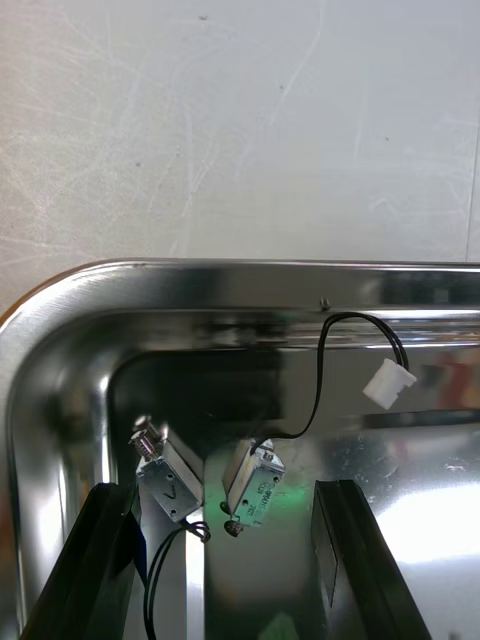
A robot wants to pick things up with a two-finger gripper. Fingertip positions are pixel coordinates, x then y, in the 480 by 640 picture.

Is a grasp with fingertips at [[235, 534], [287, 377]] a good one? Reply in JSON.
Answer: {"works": false, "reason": "slips"}

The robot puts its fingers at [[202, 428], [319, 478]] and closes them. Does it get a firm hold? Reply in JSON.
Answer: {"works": true}

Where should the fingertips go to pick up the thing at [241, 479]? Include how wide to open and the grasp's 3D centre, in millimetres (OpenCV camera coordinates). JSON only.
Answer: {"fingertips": [[198, 471], [294, 500]], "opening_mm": 35, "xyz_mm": [6, 59, 130]}

